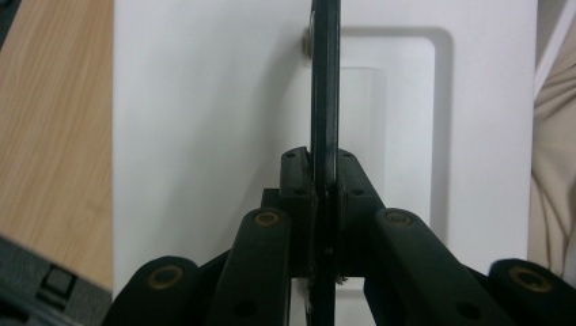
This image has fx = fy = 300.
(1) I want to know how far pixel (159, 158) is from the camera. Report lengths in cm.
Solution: I'd say 17.0 centimeters.
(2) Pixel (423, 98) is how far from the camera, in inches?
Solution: Roughly 6.8 inches.
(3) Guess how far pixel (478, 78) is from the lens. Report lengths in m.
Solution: That's 0.168 meters.
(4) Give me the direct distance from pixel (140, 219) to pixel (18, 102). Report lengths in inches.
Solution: ~13.3 inches
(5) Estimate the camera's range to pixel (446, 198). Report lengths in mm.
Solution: Its depth is about 174 millimeters.
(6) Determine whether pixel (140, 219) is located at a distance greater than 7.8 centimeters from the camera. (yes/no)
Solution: Yes
